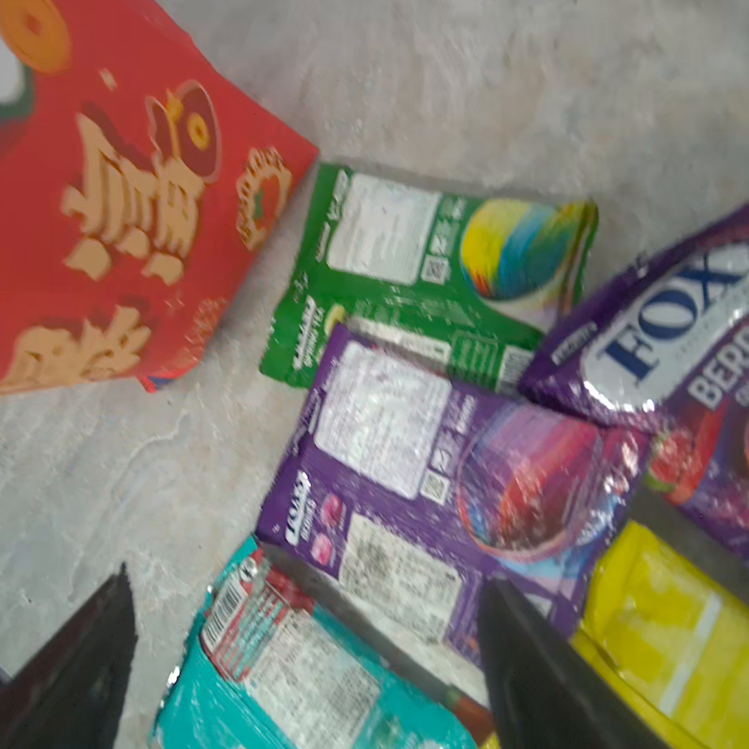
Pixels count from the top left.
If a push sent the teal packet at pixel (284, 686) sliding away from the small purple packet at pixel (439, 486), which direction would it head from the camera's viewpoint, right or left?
Left
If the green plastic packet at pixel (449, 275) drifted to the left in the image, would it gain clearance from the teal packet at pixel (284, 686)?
No
